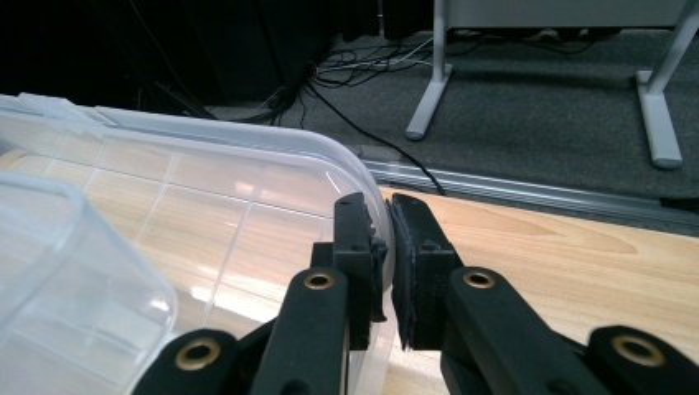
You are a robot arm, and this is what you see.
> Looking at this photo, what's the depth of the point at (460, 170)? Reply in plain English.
By my estimate, the point at (460, 170) is 4.0 ft from the camera.
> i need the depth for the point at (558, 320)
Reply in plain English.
The point at (558, 320) is at a depth of 0.7 ft.
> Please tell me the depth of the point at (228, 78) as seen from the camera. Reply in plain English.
By my estimate, the point at (228, 78) is 4.8 ft from the camera.
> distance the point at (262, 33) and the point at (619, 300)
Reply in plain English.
The distance of the point at (262, 33) from the point at (619, 300) is about 4.5 ft.
